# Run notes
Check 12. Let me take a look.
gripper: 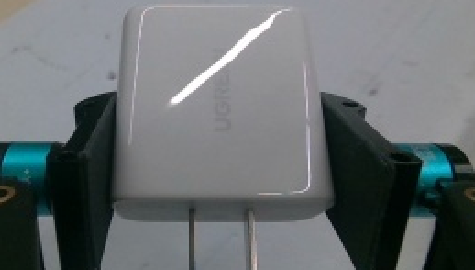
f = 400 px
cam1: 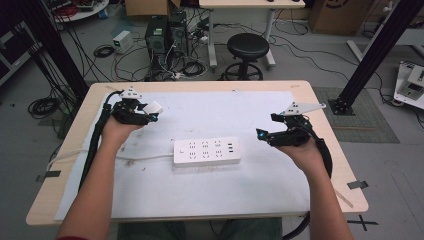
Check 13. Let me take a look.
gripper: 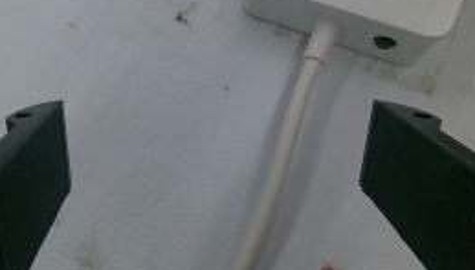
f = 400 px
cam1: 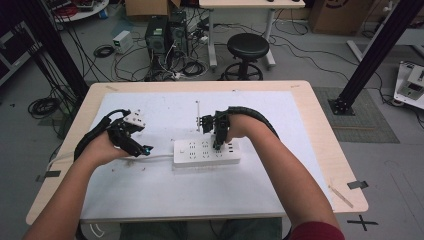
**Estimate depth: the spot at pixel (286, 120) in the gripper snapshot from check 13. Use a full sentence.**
Looking through the camera, the spot at pixel (286, 120) in the gripper snapshot from check 13 is about 173 millimeters away.

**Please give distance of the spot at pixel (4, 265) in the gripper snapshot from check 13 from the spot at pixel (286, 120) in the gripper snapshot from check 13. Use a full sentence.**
The 3D distance between the spot at pixel (4, 265) in the gripper snapshot from check 13 and the spot at pixel (286, 120) in the gripper snapshot from check 13 comes to 126 millimeters.

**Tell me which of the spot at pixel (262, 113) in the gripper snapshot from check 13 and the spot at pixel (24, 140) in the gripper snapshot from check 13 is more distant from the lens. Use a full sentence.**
Of the spot at pixel (262, 113) in the gripper snapshot from check 13 and the spot at pixel (24, 140) in the gripper snapshot from check 13, the camera is farther from the spot at pixel (262, 113) in the gripper snapshot from check 13.

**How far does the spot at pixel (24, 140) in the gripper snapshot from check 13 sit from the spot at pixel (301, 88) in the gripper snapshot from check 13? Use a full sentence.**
distance from the spot at pixel (301, 88) in the gripper snapshot from check 13 to the spot at pixel (24, 140) in the gripper snapshot from check 13 is roughly 120 millimeters

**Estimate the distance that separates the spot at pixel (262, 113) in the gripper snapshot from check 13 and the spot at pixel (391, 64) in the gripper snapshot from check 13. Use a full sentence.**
The 3D distance between the spot at pixel (262, 113) in the gripper snapshot from check 13 and the spot at pixel (391, 64) in the gripper snapshot from check 13 comes to 62 millimeters.

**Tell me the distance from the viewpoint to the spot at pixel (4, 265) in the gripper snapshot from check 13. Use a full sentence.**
The distance from the camera to the spot at pixel (4, 265) in the gripper snapshot from check 13 is 68 millimeters.

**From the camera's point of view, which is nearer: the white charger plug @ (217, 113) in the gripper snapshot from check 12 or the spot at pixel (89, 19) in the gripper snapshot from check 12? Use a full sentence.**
Of the white charger plug @ (217, 113) in the gripper snapshot from check 12 and the spot at pixel (89, 19) in the gripper snapshot from check 12, the lower depth value goes to the white charger plug @ (217, 113) in the gripper snapshot from check 12.

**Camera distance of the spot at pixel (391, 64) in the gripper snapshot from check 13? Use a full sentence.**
From where the picture was taken, the spot at pixel (391, 64) in the gripper snapshot from check 13 is about 190 millimeters away.

